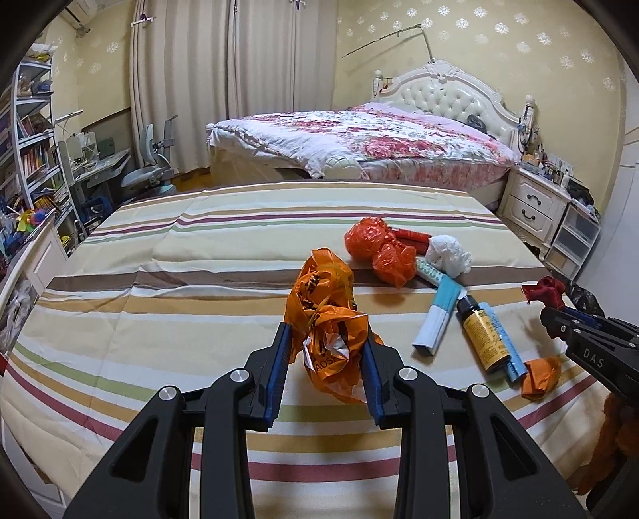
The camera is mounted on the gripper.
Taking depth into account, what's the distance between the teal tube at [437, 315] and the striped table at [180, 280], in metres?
0.250 m.
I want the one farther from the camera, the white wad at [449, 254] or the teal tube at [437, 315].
The white wad.
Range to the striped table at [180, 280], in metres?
0.226 m.
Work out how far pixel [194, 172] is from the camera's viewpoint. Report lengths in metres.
2.404 m.
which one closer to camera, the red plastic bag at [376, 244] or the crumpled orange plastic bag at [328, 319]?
The crumpled orange plastic bag.
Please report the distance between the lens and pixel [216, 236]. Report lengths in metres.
0.290 m.
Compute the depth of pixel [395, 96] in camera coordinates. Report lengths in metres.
2.202 m.
